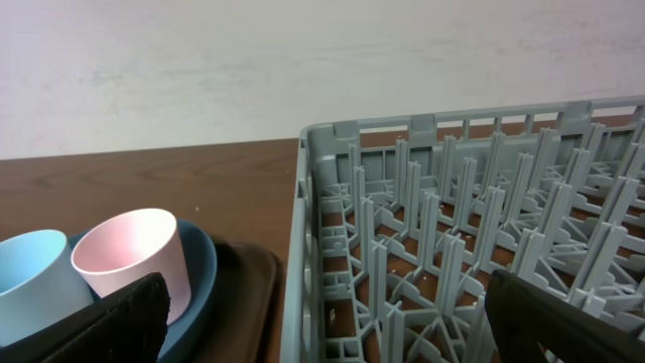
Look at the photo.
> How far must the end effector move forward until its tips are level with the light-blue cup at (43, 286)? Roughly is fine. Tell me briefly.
Looks like 104 mm.
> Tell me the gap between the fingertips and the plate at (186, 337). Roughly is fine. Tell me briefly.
Distance is 181 mm.
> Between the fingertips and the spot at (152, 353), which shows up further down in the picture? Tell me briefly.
The spot at (152, 353) is further down in the picture.
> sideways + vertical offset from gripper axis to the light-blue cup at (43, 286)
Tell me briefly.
Shift 196 mm to the left and 93 mm down.
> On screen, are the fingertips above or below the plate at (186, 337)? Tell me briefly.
The fingertips appear above the plate at (186, 337) in the photo.
